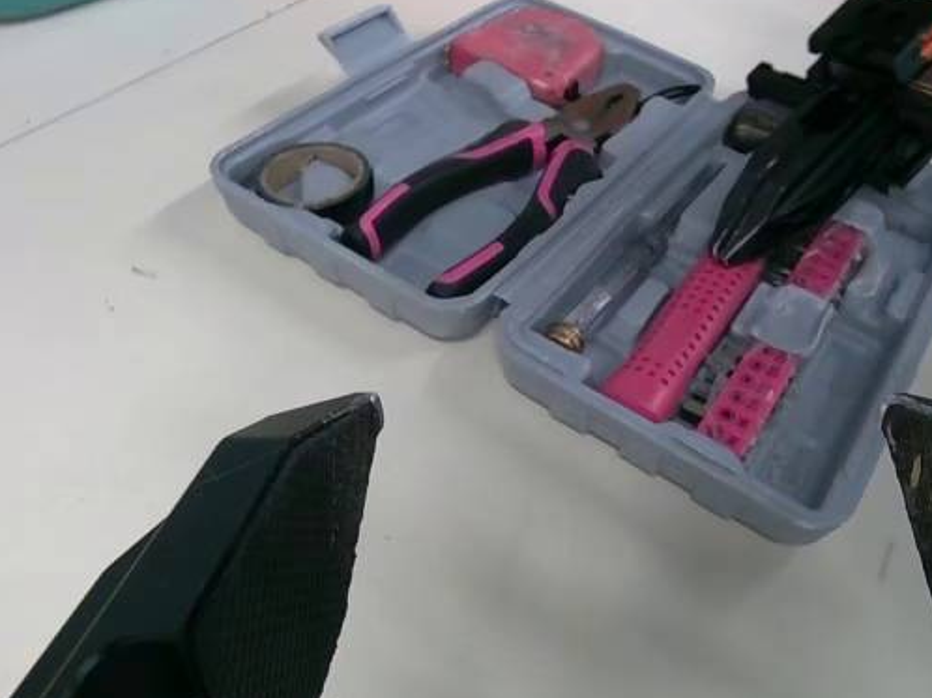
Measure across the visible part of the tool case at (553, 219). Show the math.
Actual size ≈ 25.0 cm
Edges: (300, 107), (910, 378)
Size in the image = √((910 − 300)² + (378 − 107)²) = 667 px
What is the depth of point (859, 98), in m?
0.255
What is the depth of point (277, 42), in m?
0.360
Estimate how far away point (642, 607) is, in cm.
20.1
